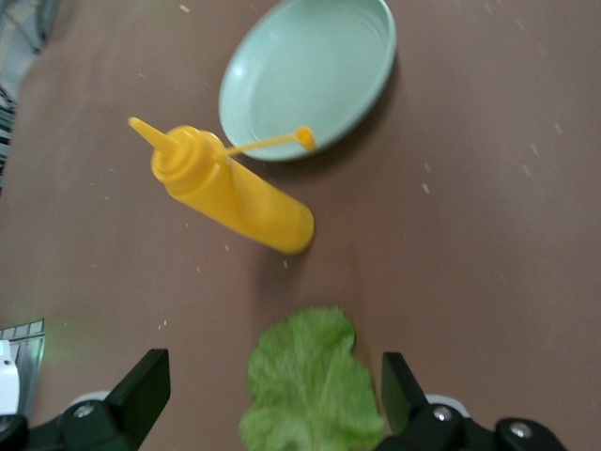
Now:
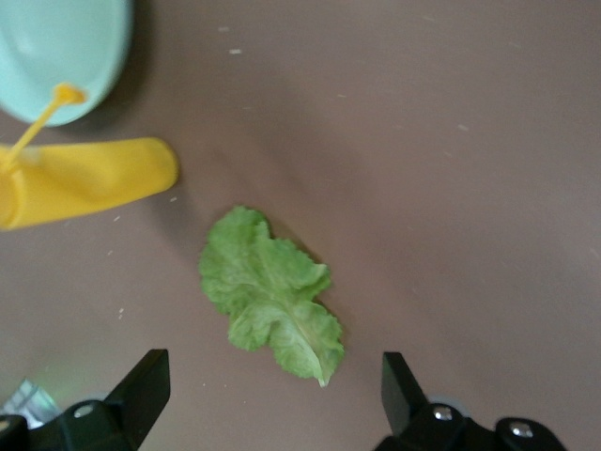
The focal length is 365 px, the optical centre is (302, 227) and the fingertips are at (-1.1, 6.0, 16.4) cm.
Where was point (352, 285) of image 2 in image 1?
out of view
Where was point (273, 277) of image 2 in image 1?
[327, 396]
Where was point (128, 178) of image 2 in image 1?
[274, 224]
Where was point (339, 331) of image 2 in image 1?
out of view
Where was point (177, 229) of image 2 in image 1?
[268, 290]
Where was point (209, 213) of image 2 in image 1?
[307, 296]
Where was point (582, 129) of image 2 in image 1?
out of view
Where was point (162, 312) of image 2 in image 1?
[197, 351]
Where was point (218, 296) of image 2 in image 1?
[258, 374]
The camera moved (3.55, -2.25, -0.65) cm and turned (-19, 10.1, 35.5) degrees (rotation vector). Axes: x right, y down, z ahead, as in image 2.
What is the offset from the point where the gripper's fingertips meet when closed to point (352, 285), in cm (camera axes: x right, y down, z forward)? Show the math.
Same point in image 1: out of view, so can't triangulate
Depth ≈ 28.9 cm
Right of the camera = (x − centre x) × depth ÷ focal length = (352 − 302) × 28.9 ÷ 365 = 4.0 cm
Down from the camera = (y − centre y) × depth ÷ focal length = (285 − 227) × 28.9 ÷ 365 = 4.6 cm
Offset = (right, down, depth) − fingertips = (4.0, 4.6, 28.9) − (-1.1, 6.0, 16.4) = (5.1, -1.4, 12.5) cm
Between the fingers? no
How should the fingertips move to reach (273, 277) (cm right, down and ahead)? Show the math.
Same point in image 1: (327, 396)
Lens distortion: small
Without the rotation = (327, 396) rotated by (19, -10.1, -35.5) degrees = (317, 247)
Shift in x = 317 − 273 = 44 px
Pixels from centre = 317 − 302 = 15 px
Depth = (focal length × move right − pixels from centre × move ahead) ÷ shift = (365 × 3.55 − 15 × (-0.65)) ÷ 44 = (1295.75 − (-9.75)) ÷ 44 = 1305.5 ÷ 44 = 29.7 cm
Right of the camera = (x − centre x) × depth ÷ focal length = (273 − 302) × 29.7 ÷ 365 = -2.4 cm
Down from the camera = (y − centre y) × depth ÷ focal length = (277 − 227) × 29.7 ÷ 365 = 4.1 cm
Offset = (right, down, depth) − fingertips = (-2.4, 4.1, 29.7) − (-1.1, 6.0, 16.4) = (-1.3, -1.9, 13.3) cm
Between the fingers? no
